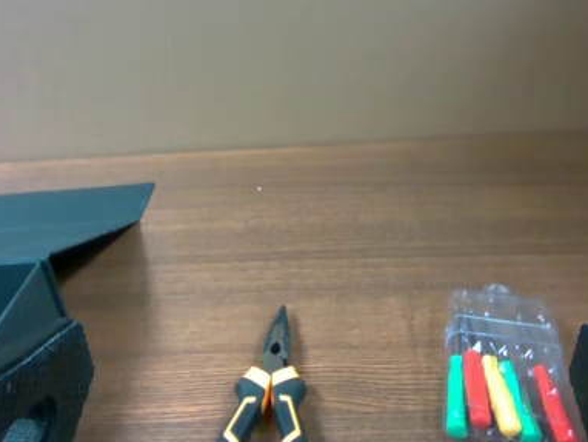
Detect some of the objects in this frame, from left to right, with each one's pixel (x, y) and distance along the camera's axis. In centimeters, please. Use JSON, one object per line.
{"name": "pliers with orange-black handles", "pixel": [277, 384], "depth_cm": 29.3}
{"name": "colored marker", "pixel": [456, 376], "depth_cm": 30.3}
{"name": "colored marker", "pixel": [476, 390], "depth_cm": 28.8}
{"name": "colored marker", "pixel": [501, 398], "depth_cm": 27.9}
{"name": "colored marker", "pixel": [545, 388], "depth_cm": 29.0}

